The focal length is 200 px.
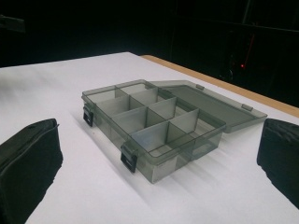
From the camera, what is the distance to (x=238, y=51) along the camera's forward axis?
1.786 meters

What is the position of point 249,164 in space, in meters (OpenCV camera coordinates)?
(0.135, 0.070, 0.279)

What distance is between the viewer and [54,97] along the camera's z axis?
40.6cm

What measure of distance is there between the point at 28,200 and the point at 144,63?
24.77 inches

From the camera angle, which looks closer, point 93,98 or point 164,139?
point 164,139

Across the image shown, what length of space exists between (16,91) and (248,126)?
458mm

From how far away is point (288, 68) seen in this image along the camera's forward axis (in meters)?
1.506

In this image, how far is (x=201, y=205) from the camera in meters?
0.216

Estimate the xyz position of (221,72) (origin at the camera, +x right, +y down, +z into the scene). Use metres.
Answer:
(0.562, -0.313, 1.626)

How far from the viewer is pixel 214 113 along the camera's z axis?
1.246ft

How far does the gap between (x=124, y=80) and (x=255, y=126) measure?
30.9cm

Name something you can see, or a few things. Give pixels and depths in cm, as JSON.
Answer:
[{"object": "box", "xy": [154, 126], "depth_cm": 26.3}]

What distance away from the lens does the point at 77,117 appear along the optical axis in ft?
1.132

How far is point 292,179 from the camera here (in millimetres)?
72

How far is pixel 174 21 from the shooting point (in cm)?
136.8

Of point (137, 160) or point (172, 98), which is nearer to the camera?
point (137, 160)

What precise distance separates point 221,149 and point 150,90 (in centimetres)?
15.4

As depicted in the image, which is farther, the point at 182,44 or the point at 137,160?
the point at 182,44
